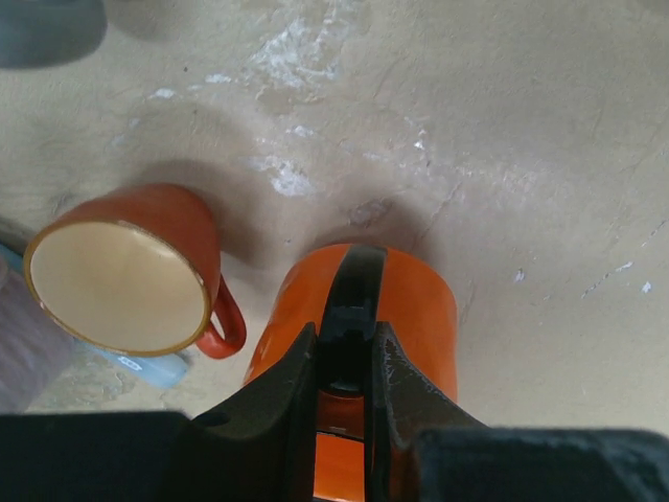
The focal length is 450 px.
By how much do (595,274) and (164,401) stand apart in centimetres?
26.5

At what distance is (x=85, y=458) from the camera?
3.3cm

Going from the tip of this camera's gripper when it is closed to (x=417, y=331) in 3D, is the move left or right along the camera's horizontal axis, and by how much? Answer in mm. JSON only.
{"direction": "right", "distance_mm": 24}

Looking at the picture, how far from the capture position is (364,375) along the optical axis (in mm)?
98

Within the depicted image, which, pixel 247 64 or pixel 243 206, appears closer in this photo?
pixel 247 64

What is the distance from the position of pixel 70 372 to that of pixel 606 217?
1.015ft

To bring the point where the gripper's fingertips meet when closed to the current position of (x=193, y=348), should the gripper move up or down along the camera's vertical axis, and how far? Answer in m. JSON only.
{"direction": "down", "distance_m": 0.029}

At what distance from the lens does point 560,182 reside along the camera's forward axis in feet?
0.634

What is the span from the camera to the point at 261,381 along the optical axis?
0.309 ft

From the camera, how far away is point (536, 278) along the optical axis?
22.4 centimetres

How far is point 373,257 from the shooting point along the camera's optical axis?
0.148 m

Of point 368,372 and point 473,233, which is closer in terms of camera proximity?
point 368,372

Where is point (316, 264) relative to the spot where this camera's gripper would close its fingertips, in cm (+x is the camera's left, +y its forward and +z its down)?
(1.4, 3.4, -2.1)

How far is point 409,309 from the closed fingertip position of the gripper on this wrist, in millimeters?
28

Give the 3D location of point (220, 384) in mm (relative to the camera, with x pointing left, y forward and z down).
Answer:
(69, 281, 81)

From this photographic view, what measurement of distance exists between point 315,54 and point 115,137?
0.090 metres

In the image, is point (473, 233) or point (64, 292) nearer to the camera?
point (64, 292)

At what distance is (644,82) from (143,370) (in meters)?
0.278

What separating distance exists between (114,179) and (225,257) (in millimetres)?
59

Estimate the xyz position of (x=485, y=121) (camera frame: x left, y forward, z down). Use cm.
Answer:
(-6.2, 18.0, -5.3)

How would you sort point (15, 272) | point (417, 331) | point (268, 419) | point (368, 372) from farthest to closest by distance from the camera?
point (15, 272), point (417, 331), point (368, 372), point (268, 419)

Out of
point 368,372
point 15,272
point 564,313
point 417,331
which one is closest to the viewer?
point 368,372

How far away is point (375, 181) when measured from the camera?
0.652 ft

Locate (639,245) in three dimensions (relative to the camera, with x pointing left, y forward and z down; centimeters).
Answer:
(-15.1, 20.9, -0.3)

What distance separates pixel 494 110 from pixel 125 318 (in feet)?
0.544

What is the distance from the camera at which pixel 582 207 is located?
19.9 cm

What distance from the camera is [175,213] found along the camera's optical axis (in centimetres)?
17.5
